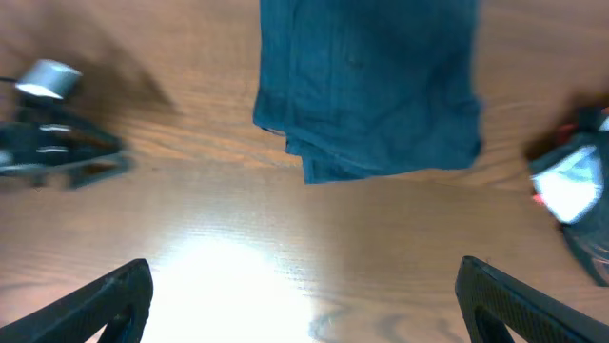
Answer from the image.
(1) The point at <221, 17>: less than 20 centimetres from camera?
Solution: No
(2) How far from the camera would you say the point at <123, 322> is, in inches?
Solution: Approx. 3.3 inches
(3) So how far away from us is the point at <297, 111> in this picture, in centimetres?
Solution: Approx. 37.8 centimetres
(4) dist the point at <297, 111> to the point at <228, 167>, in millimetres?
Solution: Approx. 120 millimetres
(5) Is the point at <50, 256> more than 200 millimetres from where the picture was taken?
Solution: Yes
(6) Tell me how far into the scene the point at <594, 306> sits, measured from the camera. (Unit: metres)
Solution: Approx. 0.416 metres
